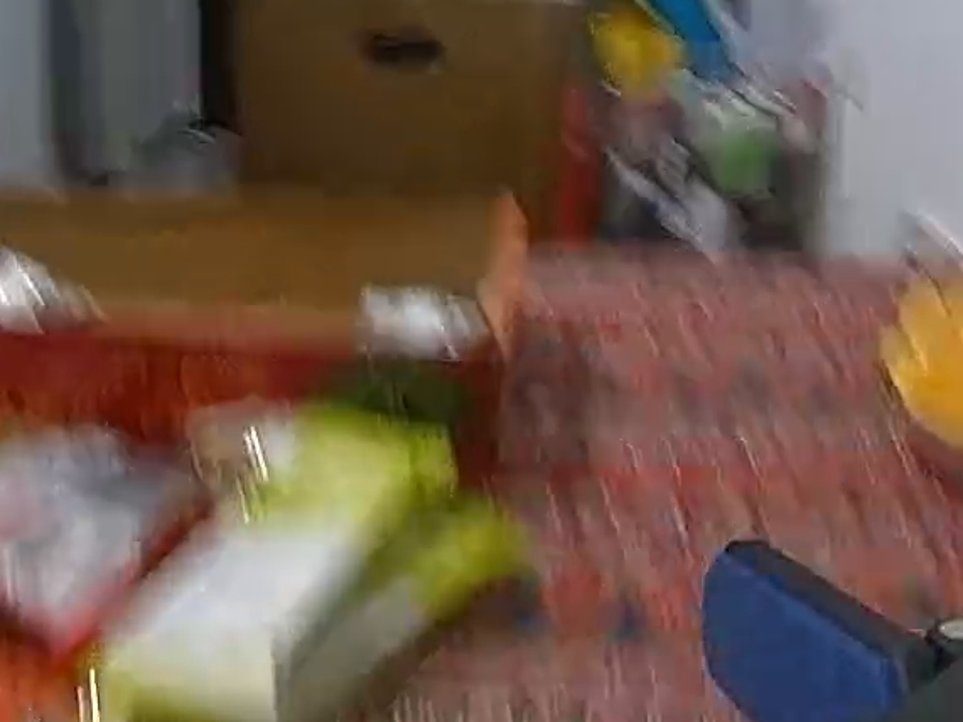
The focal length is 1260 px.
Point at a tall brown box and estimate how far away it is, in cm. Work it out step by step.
Position in the image: (385, 68)
Edges: (237, 50), (564, 106)
Apparent size = sqrt((564 - 237)**2 + (106 - 50)**2) = 332 px
True size ~ 37.4 cm
Distance from the camera = focal length * true size / apparent size = 1260 * 37.4 / 332 = 141.9 cm
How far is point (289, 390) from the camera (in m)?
0.48
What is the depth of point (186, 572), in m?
0.36
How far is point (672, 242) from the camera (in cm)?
229.8
